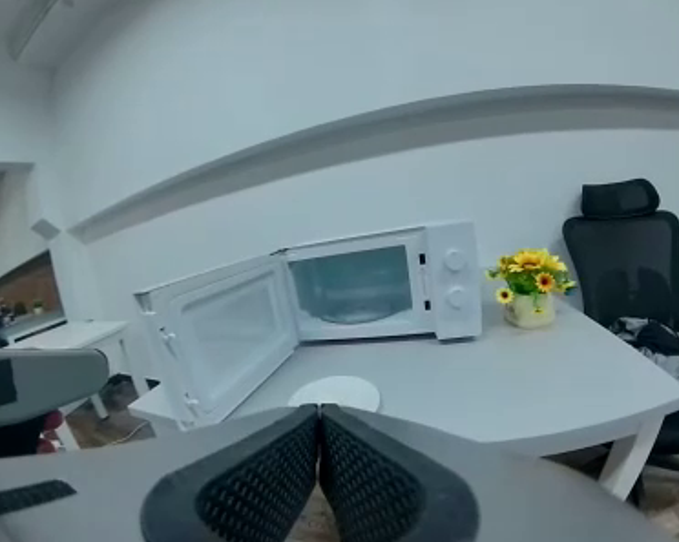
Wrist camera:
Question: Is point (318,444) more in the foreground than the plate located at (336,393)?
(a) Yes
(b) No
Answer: a

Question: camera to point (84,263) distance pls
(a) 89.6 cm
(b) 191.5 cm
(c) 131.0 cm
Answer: b

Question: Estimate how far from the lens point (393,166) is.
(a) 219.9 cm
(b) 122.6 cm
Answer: b

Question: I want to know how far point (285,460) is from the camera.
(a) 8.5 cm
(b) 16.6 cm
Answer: a

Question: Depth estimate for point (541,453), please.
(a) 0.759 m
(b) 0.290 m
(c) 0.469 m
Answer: b

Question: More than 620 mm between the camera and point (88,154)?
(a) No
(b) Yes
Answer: b

